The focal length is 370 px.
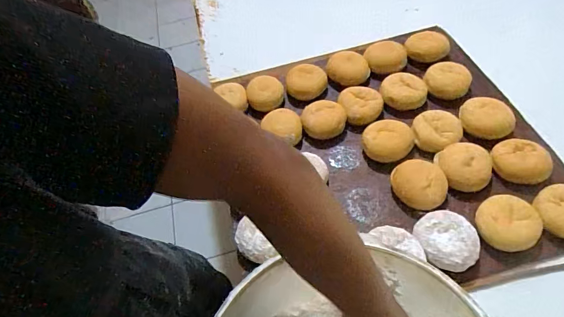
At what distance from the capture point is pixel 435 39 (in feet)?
2.672

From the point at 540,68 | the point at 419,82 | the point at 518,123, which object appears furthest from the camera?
the point at 540,68

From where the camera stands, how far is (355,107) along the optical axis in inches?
28.44

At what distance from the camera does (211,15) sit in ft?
3.510

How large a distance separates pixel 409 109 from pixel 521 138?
19.8cm

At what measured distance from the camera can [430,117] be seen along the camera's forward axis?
26.66 inches

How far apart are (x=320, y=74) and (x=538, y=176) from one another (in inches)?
16.71

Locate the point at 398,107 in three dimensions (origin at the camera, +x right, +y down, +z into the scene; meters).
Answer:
(0.235, -0.104, 0.745)

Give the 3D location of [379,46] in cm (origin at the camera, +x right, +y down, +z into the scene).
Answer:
(22.1, -25.6, 83.4)

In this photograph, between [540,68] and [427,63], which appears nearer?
[427,63]

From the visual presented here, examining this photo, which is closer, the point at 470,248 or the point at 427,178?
the point at 470,248

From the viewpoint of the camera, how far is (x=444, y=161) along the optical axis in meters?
0.620

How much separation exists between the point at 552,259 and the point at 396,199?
0.756ft

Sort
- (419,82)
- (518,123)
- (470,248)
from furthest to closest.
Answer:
(419,82) > (518,123) > (470,248)

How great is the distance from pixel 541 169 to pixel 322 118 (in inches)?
14.62

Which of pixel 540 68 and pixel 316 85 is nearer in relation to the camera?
pixel 316 85

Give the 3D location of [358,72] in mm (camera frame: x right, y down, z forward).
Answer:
(165, -186, 794)

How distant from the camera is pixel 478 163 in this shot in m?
0.596

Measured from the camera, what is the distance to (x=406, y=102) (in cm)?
73.4

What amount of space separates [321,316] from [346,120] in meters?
0.394

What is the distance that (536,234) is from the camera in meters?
0.535

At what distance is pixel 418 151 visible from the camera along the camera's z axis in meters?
0.663

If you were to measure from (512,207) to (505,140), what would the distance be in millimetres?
143
